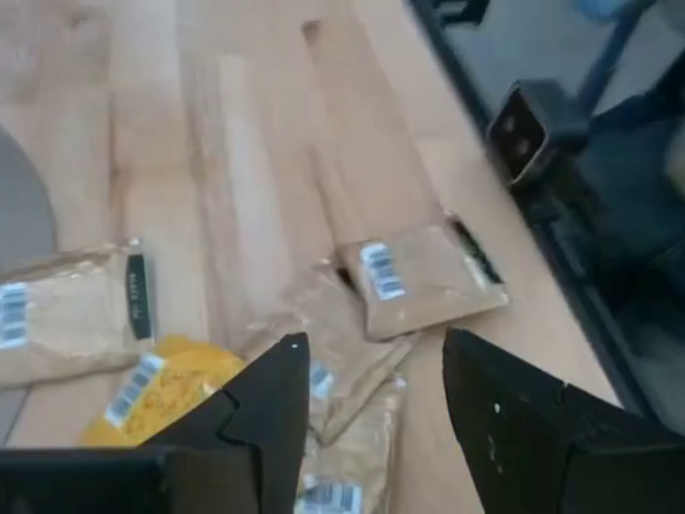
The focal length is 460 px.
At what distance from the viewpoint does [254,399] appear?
0.071 meters

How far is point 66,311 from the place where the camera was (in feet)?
0.697

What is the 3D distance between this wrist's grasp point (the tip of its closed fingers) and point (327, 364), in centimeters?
9.9

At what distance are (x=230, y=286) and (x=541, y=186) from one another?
18.0 cm

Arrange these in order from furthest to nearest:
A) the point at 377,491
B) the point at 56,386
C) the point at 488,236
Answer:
1. the point at 488,236
2. the point at 56,386
3. the point at 377,491

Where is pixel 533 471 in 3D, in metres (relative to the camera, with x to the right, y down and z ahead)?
(0.028, 0.031, 0.068)

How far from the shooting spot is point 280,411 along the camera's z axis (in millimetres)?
72

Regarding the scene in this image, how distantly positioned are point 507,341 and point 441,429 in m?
0.057

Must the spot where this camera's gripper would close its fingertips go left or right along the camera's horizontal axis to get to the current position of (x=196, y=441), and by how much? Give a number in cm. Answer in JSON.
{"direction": "left", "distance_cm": 2.6}

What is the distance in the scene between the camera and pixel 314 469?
0.586 feet

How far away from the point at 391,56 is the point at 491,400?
1.044 ft

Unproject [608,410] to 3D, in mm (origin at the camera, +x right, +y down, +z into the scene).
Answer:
(38, 22, 66)

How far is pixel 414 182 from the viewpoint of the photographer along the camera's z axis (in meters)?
0.281

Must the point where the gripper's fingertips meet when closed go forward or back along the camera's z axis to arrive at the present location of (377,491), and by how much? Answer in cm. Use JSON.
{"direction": "forward", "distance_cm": 7.0}

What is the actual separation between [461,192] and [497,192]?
22mm

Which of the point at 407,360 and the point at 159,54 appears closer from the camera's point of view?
the point at 407,360

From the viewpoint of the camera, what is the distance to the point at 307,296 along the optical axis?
223 mm

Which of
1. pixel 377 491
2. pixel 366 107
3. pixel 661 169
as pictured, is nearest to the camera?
pixel 377 491

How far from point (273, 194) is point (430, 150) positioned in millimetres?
104

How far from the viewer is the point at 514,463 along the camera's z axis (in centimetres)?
7.3

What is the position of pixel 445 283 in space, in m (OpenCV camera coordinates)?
(0.051, 0.013, 0.228)

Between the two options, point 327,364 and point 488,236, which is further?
point 488,236

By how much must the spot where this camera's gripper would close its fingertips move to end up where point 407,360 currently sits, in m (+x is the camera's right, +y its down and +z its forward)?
(0.024, 0.029, 0.111)

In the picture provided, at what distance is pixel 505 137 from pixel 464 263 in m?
0.086

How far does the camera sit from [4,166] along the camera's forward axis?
0.262 m

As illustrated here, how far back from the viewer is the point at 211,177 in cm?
27.0

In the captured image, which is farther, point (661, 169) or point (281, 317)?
point (661, 169)
